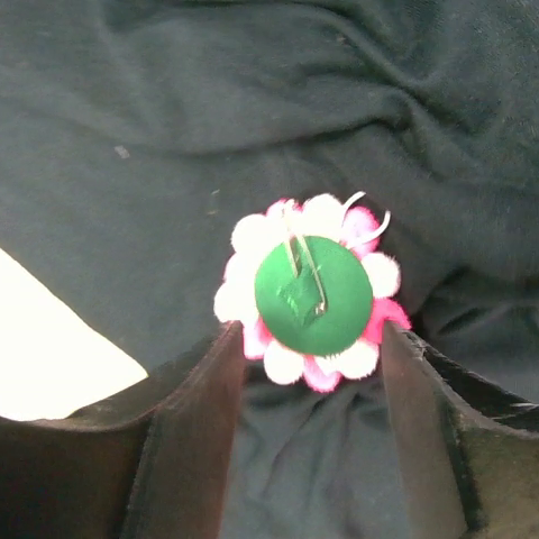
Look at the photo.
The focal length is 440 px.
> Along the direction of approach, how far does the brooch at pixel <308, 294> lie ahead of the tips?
9 millimetres
